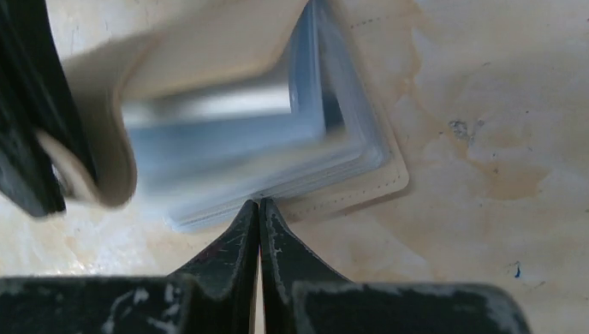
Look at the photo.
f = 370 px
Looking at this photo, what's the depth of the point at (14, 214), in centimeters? 19.9 cm
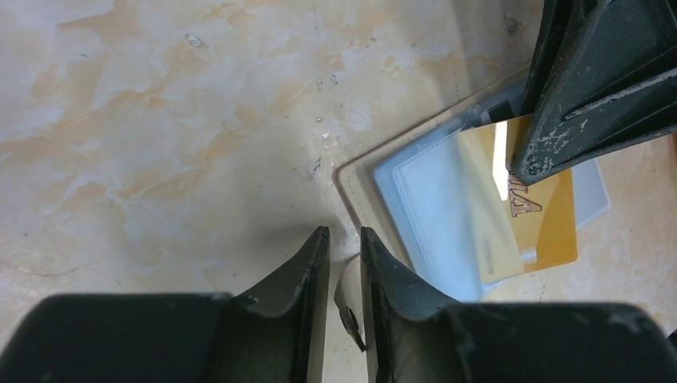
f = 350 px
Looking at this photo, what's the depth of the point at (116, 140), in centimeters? 12.4 cm
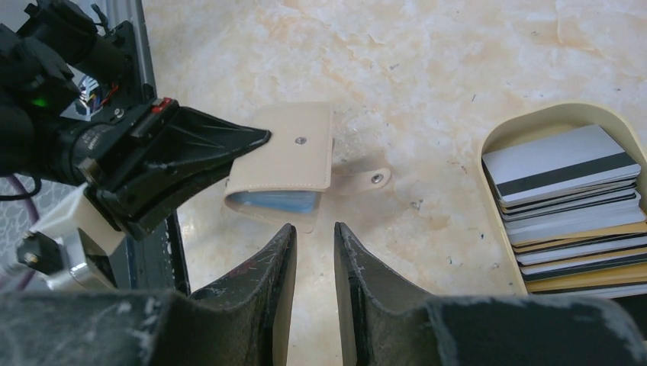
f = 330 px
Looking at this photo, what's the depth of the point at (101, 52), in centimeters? 47.4 cm
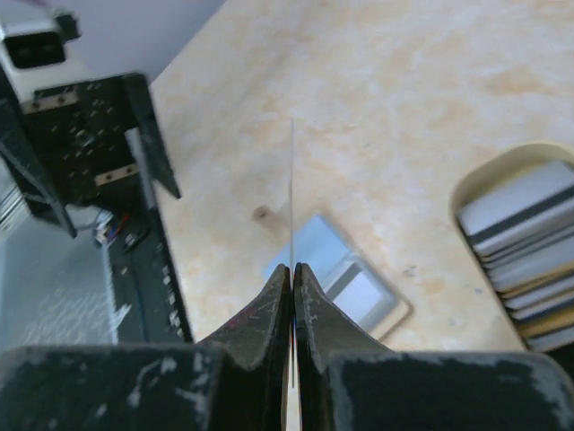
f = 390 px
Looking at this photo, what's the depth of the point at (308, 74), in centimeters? 53.3 cm
